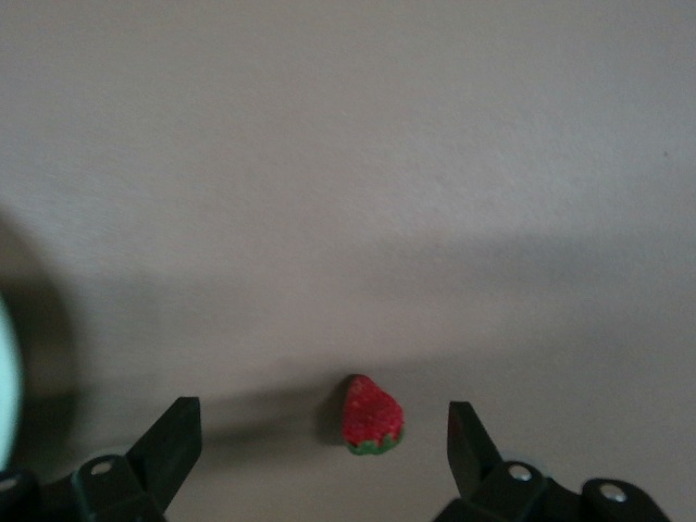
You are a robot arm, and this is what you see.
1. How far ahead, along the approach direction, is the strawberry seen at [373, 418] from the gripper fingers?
about 0.028m
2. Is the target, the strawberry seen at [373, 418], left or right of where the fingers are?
right
